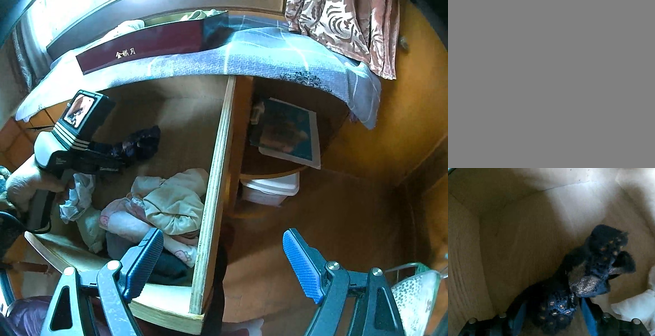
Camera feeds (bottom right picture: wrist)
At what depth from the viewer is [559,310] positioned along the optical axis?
0.10 meters

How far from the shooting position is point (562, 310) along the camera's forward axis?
3.89 inches

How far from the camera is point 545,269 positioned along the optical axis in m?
0.17

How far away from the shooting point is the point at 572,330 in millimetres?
136

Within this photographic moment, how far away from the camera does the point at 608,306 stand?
0.464 feet

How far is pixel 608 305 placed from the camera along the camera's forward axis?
14.2 cm

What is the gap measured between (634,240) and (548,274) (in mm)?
172

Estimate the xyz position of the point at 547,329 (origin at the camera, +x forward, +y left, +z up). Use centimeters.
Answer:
(10.0, 0.5, -8.5)

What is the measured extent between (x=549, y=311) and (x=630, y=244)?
179 millimetres

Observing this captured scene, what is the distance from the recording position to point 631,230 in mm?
173

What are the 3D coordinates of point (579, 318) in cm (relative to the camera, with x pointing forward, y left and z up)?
(14.3, -4.3, -10.2)

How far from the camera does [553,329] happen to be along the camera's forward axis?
100mm

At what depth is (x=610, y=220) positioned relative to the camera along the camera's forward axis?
18.2cm

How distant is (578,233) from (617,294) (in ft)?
0.40

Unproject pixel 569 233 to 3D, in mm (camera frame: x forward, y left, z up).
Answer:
(180, -30, 31)
